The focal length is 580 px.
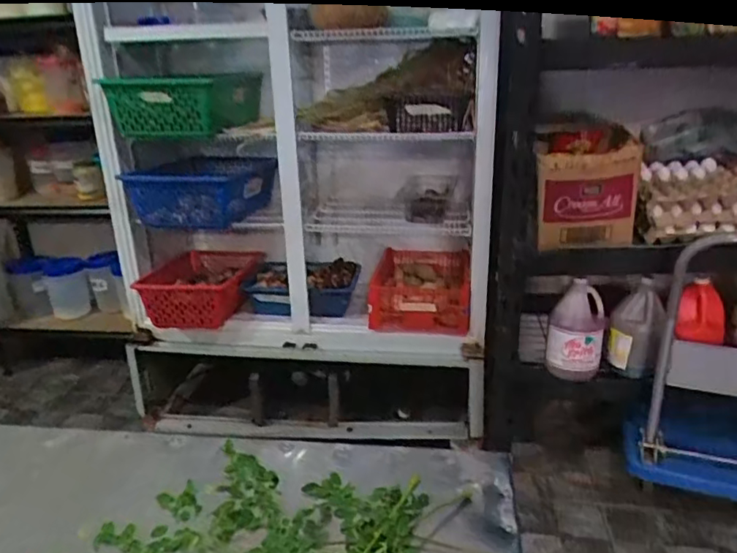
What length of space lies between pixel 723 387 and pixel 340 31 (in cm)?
141.4

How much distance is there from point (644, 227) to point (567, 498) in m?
0.869

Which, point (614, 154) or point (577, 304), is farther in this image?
point (577, 304)

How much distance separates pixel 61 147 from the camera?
2.396 meters

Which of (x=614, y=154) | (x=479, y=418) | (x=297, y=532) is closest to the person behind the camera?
(x=297, y=532)

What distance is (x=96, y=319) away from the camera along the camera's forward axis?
262.7 cm

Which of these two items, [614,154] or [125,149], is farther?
[125,149]

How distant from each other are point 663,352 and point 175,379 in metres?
1.662

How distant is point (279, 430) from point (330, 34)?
133.5 cm

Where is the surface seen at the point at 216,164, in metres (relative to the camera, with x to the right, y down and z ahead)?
(-0.541, -0.398, 2.071)

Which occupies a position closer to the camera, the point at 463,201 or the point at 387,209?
the point at 387,209

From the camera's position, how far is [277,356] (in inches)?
82.14

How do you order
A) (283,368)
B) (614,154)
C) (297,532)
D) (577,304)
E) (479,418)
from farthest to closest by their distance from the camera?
1. (283,368)
2. (479,418)
3. (577,304)
4. (614,154)
5. (297,532)

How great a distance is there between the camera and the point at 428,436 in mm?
2054

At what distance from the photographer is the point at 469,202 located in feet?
7.463

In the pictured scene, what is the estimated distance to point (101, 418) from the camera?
2356 millimetres

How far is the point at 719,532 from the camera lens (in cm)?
169.0

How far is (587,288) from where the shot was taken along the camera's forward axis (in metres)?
1.775

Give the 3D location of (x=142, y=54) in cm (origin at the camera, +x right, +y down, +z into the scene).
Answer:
(-76.0, -74.8, 196.6)

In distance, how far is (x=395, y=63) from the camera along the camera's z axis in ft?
5.828

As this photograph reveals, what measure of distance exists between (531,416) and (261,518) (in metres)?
1.471

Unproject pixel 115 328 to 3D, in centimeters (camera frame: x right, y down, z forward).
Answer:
(-114.1, 23.3, 263.4)

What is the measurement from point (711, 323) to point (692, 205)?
35.1 centimetres
